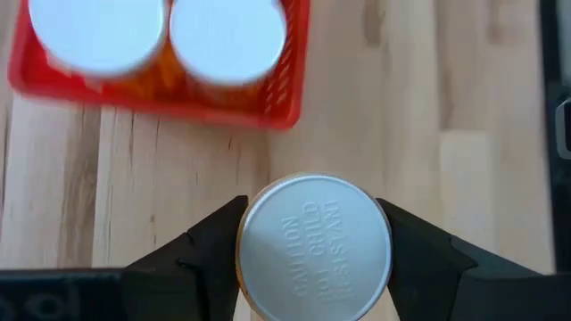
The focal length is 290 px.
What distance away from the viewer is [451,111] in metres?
0.207

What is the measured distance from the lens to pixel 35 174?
0.155 metres

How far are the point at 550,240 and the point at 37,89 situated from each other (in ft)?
1.055

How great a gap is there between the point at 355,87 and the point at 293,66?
77mm

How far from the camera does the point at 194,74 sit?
111mm

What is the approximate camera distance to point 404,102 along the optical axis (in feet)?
0.659

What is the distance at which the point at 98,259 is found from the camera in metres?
0.158

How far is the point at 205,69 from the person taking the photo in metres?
0.110

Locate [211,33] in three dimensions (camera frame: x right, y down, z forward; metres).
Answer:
(-0.030, -0.050, 0.111)

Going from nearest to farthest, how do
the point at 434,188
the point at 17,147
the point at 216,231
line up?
the point at 216,231, the point at 17,147, the point at 434,188

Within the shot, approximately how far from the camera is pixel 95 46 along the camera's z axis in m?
0.103

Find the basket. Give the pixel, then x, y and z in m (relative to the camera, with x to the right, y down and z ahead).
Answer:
[285, 112], at (-0.001, -0.022, 0.128)

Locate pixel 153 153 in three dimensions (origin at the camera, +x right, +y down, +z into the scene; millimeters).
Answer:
(-78, -5, 168)

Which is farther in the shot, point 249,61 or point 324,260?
point 249,61

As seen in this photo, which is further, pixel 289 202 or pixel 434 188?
pixel 434 188

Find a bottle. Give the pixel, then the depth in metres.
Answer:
(313,247), 0.082 metres

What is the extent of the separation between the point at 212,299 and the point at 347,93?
160mm

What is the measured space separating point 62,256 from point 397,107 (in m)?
0.221

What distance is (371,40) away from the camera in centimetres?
20.0
